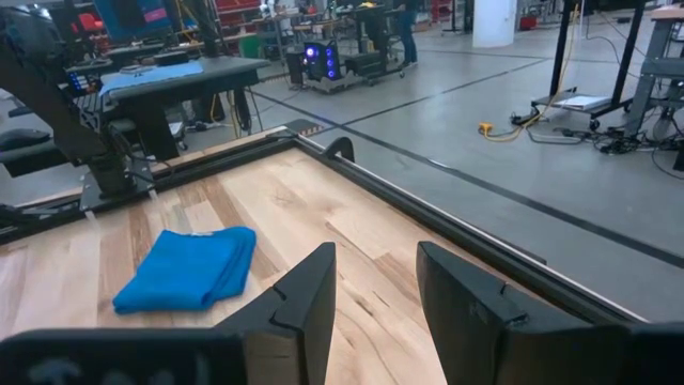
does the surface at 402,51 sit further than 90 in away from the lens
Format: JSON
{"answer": true}
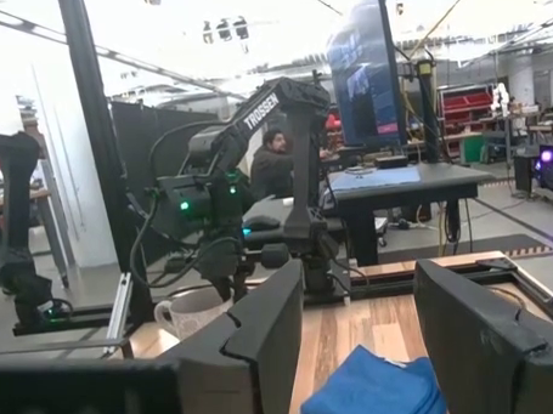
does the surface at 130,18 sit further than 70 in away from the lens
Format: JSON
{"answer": true}
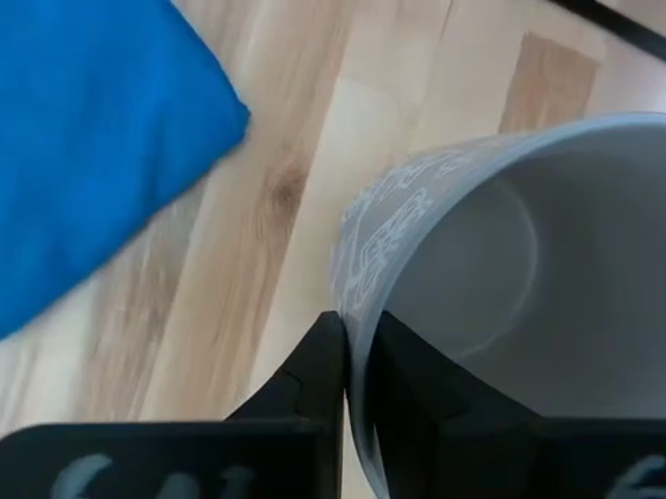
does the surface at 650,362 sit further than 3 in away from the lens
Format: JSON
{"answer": true}
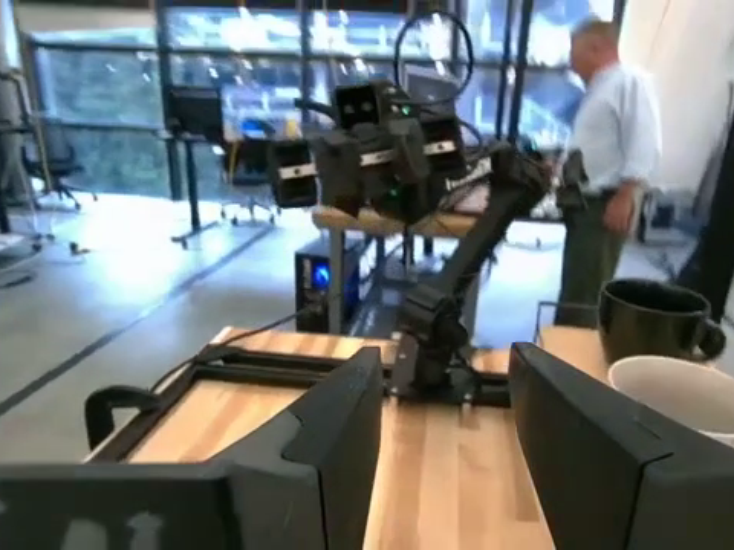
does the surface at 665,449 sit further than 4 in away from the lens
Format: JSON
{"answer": false}
